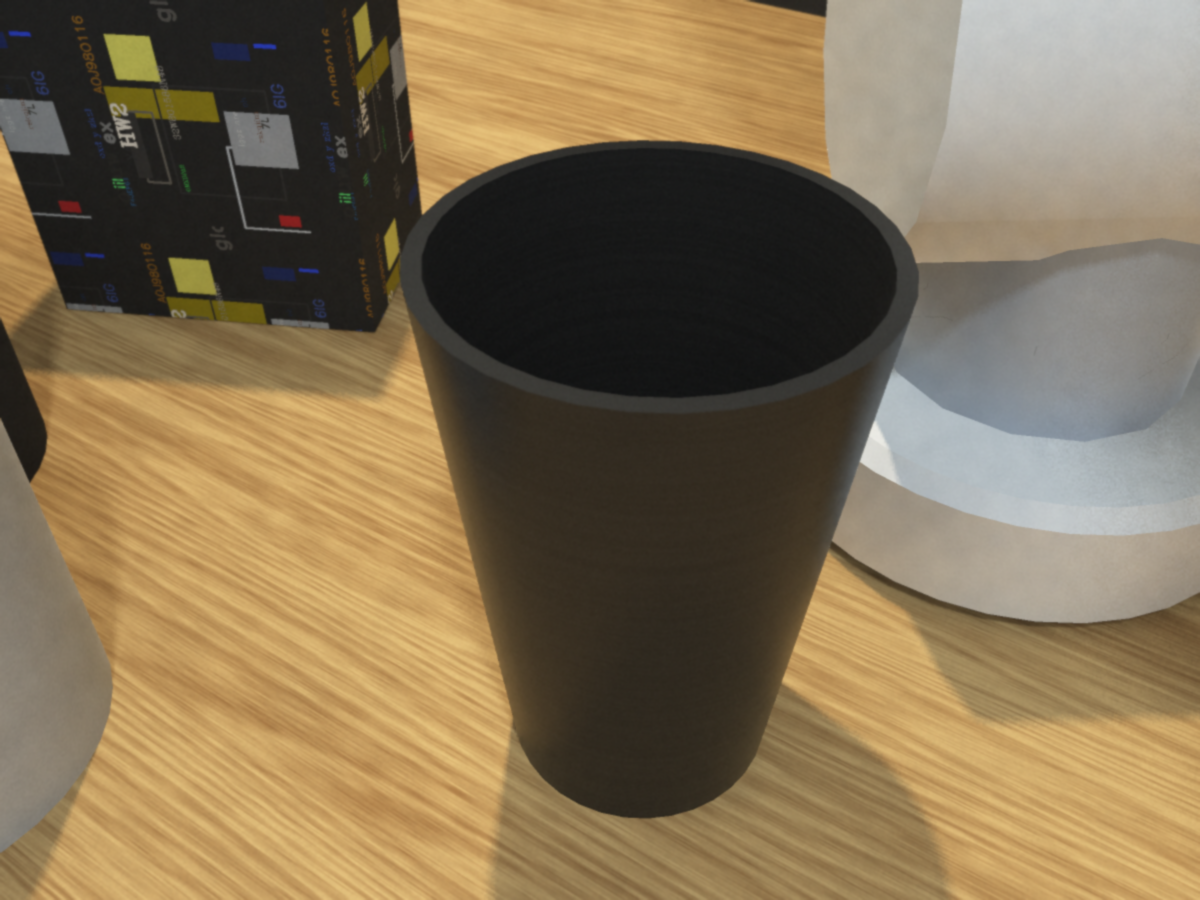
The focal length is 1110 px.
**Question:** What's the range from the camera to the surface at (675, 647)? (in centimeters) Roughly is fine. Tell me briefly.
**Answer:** Depth: 17 centimetres.

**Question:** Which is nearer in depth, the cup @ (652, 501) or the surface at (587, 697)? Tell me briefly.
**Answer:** the cup @ (652, 501)

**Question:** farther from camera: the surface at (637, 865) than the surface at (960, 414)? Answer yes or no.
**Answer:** No

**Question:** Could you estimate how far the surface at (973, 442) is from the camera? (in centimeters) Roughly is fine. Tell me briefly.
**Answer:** Roughly 24 centimetres from the viewpoint.

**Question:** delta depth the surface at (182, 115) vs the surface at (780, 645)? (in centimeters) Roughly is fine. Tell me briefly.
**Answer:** Estimated 11 centimetres.

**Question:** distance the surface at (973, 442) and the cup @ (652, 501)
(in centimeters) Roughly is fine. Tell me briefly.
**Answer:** Roughly 12 centimetres in a straight line.

